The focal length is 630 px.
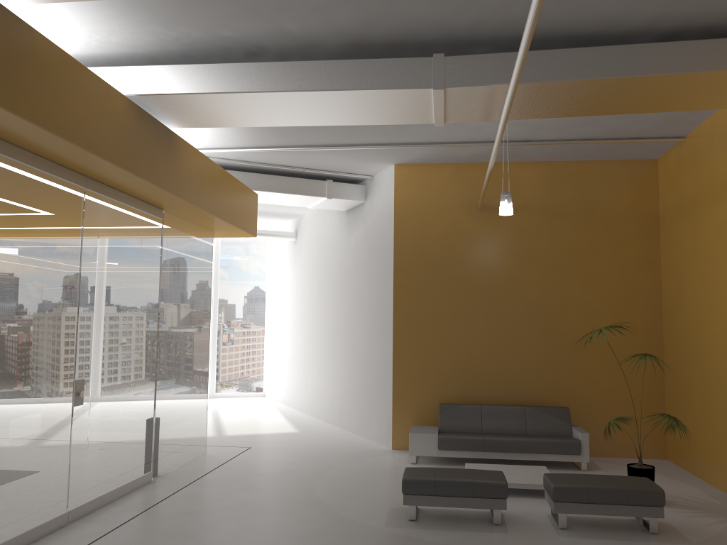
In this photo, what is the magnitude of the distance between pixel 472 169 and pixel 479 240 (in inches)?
44.5

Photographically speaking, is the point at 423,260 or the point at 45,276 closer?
the point at 45,276

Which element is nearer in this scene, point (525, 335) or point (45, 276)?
point (45, 276)

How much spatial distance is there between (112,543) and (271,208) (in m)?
9.38

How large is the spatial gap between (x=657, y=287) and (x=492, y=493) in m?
5.09

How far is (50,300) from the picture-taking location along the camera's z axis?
220 inches

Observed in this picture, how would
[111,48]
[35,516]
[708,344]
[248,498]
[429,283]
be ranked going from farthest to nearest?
1. [429,283]
2. [708,344]
3. [248,498]
4. [111,48]
5. [35,516]

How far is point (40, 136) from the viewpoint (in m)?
4.87

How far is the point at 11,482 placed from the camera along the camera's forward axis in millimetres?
5082

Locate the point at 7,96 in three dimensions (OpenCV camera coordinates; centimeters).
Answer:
(-243, -120, 430)

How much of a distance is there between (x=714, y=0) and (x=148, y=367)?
6745 millimetres

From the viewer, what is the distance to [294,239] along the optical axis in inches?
594

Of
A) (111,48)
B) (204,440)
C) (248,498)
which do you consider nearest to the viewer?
(111,48)

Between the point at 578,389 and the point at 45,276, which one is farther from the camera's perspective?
the point at 578,389

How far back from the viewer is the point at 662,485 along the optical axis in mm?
7631

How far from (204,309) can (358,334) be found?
308 centimetres

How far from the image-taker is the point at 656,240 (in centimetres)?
952

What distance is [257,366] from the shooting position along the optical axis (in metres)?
17.1

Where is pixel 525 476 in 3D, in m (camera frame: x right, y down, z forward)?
(1.90, 2.39, 7.36)

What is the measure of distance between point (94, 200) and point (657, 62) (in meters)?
5.42

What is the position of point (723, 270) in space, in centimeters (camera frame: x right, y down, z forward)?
(421, -2, 736)

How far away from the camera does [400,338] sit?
9.87 m

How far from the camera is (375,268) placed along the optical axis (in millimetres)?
10623
